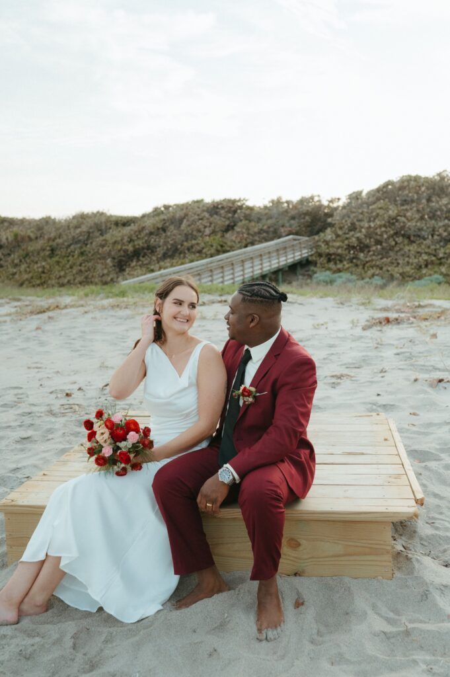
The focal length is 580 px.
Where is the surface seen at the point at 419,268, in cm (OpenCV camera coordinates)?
(744, -267, 2220)

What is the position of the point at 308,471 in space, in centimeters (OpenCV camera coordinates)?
(49, 77, 338)

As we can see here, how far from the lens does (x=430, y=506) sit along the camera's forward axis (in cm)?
420

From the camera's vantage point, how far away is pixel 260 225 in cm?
2673

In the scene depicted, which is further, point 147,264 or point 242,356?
point 147,264

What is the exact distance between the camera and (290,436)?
3.19m

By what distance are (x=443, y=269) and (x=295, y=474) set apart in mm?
20171

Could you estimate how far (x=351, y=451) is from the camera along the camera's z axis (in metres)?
4.21

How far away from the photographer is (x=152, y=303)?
1362 cm

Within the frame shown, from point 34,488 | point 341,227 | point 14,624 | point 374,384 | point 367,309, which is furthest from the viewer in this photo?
point 341,227

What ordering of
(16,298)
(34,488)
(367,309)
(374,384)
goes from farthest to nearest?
(16,298) > (367,309) > (374,384) > (34,488)

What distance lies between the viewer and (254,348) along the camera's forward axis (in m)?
3.49

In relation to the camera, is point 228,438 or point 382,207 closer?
point 228,438

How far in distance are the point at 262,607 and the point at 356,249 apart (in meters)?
22.0

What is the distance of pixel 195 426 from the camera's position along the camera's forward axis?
3586 mm

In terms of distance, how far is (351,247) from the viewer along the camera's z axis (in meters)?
23.9

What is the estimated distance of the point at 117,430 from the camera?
3.39 metres

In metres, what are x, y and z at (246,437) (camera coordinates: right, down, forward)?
(0.12, 0.58, 3.43)

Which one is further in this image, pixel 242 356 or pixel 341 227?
pixel 341 227

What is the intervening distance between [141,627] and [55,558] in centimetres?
60

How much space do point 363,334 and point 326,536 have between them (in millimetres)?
6667

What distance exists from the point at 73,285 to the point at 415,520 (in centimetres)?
2367

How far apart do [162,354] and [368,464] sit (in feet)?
5.22
